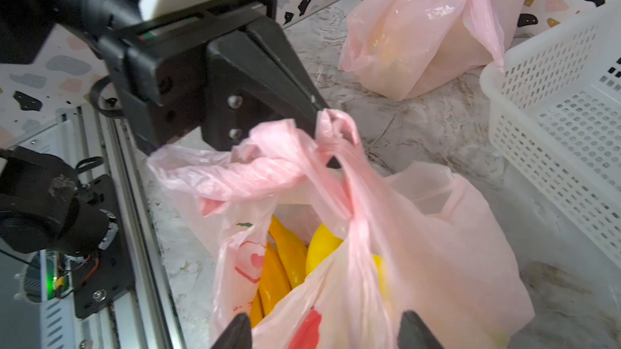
gripper to the yellow banana @ <292, 250>: go left or go right? Reply in plain English.
Answer:
Hmm, left.
how far do I still have to push forward to be even with the yellow banana @ <292, 250>
Reply in plain English.
Answer:
Estimated 175 mm.
